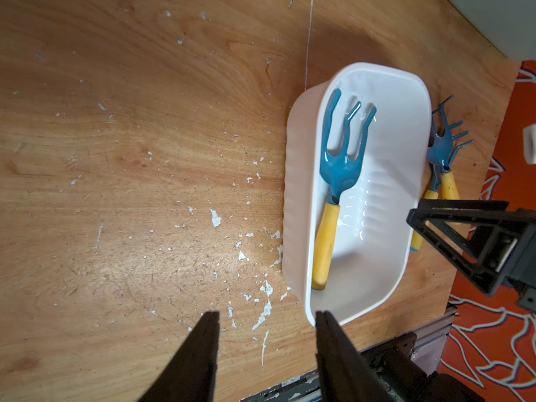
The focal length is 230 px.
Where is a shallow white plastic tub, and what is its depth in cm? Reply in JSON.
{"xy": [373, 230], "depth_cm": 31.3}
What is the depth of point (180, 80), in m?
0.18
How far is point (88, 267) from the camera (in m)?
0.18
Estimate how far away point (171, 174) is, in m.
0.20
